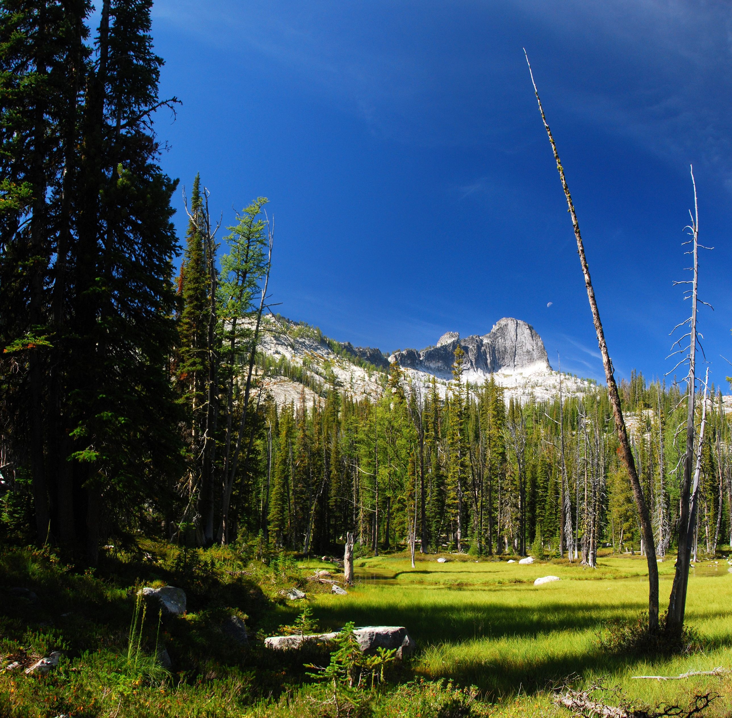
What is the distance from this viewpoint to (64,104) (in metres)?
10.7

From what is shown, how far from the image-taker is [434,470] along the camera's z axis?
53469 mm

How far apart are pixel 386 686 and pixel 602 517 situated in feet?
207

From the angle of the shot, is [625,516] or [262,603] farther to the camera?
[625,516]

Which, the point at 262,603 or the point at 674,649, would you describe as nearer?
the point at 674,649

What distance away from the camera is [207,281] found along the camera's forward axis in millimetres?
21828

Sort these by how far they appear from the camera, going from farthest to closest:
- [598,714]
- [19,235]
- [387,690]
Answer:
[19,235] → [387,690] → [598,714]

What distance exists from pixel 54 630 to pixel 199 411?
50.5ft

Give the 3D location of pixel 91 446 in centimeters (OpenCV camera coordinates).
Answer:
(-634, 201, 971)

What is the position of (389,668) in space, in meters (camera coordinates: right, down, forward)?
(0.43, 5.74, 7.79)

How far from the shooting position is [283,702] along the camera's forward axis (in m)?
5.54

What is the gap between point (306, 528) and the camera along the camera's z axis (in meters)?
53.9

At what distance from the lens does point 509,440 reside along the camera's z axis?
206ft

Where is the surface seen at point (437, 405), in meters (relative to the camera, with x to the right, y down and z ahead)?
(10.39, 6.83, 61.31)

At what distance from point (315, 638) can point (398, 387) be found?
133 ft

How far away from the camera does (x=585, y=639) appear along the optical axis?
32.4 feet

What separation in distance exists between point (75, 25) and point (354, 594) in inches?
822

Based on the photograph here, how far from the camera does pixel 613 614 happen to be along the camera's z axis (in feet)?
44.1

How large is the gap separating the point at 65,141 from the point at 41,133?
2.11ft

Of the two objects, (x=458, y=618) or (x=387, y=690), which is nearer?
(x=387, y=690)

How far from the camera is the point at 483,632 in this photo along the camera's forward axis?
443 inches

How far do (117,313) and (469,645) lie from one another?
11.8m

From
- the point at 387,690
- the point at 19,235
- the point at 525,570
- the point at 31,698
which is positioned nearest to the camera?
the point at 31,698
